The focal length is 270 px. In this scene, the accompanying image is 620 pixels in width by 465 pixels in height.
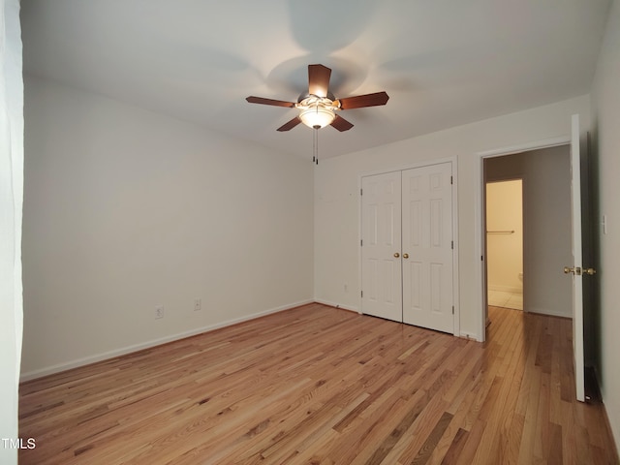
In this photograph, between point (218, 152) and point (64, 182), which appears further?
point (218, 152)

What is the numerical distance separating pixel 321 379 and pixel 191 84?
2.67m

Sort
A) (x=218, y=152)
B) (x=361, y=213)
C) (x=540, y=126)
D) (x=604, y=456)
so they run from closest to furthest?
(x=604, y=456)
(x=540, y=126)
(x=218, y=152)
(x=361, y=213)

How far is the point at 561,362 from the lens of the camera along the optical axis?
2475 millimetres

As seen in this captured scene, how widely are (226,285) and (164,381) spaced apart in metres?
1.38

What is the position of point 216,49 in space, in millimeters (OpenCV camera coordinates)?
(-636, -1242, 1855)

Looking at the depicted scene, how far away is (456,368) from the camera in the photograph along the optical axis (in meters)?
2.40

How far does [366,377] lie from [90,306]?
99.4 inches

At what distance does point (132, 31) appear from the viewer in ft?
5.59

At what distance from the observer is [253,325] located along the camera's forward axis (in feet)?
11.6

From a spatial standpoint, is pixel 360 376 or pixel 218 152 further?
pixel 218 152

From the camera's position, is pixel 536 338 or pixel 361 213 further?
pixel 361 213

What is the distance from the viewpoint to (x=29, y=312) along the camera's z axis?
2.18 metres

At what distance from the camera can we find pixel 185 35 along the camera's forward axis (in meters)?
1.73

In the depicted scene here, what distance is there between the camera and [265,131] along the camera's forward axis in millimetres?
3332

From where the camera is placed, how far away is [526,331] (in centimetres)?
325

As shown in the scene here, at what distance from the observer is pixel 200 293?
10.6 ft

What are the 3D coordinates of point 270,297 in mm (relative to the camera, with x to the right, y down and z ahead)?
(-575, 959, 3998)

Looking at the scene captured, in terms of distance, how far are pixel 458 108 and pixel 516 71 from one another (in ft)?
1.98

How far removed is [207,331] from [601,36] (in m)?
4.19

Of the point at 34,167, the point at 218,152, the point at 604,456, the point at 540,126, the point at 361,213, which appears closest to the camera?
the point at 604,456

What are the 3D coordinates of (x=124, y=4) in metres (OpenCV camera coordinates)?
(-1.03, -1.27, 1.51)

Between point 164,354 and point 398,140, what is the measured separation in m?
3.69
